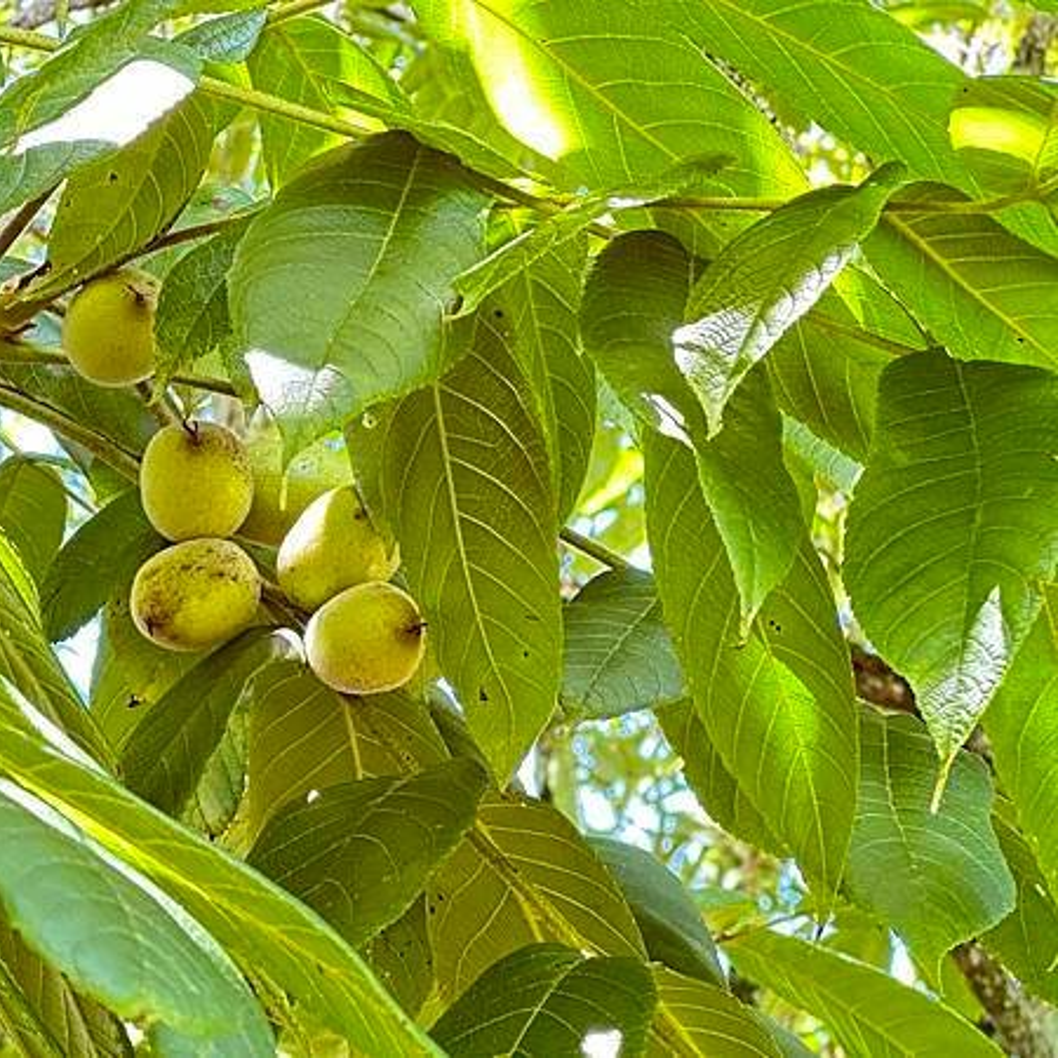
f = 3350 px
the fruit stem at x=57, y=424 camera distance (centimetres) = 114.7
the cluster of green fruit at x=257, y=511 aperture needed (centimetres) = 8.3
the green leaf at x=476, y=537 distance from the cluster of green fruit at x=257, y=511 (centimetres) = 17.2
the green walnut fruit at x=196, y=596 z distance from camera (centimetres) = 107.3
